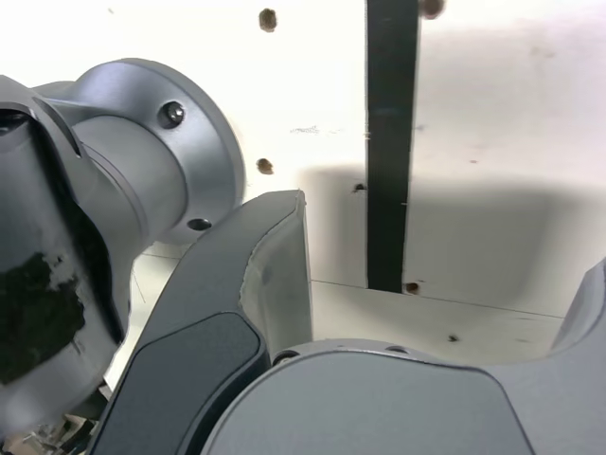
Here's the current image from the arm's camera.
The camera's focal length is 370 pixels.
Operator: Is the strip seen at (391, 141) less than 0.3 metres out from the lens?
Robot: Yep
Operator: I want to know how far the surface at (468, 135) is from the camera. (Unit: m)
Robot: 0.153 metres, roughly.
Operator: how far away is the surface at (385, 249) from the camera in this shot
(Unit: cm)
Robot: I'd say 19.6 centimetres.
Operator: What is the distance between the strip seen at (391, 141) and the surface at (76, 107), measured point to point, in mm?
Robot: They're about 148 millimetres apart.
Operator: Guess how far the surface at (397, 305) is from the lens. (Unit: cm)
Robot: The surface at (397, 305) sits about 21.4 centimetres away.
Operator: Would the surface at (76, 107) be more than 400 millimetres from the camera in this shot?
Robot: Nope
